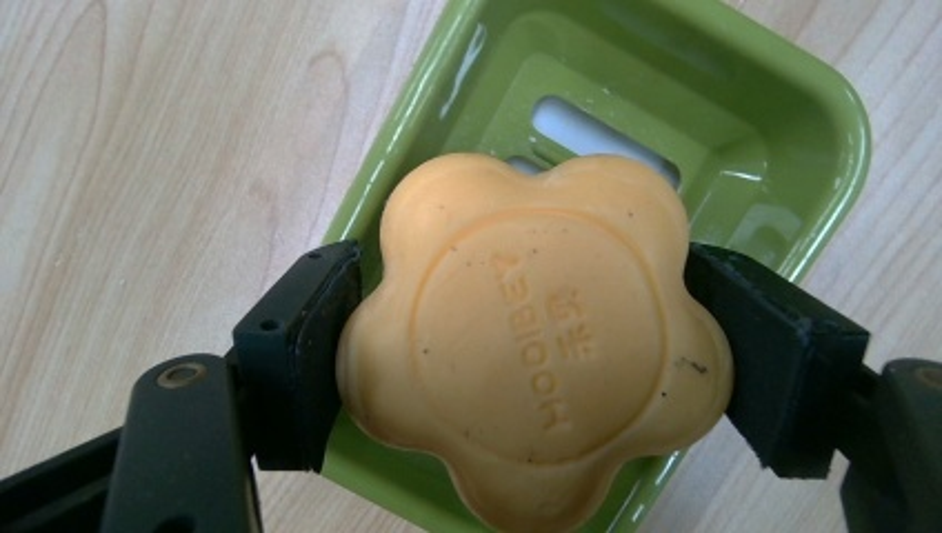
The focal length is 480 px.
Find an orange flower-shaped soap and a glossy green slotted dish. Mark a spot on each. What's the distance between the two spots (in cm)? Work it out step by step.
Orange flower-shaped soap: at (534, 360), depth ≈ 6.4 cm
Glossy green slotted dish: at (669, 67), depth ≈ 11.0 cm
Difference in the image plane ≈ 6.9 cm
Depth difference = 11.0 − 6.4 = 4.6 cm
Distance = √(difference in the image plane² + depth difference²) = √(6.9² + 4.6²) = 8.3 cm
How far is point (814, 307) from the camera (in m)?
0.066
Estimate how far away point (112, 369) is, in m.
0.146
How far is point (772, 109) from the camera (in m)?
0.105
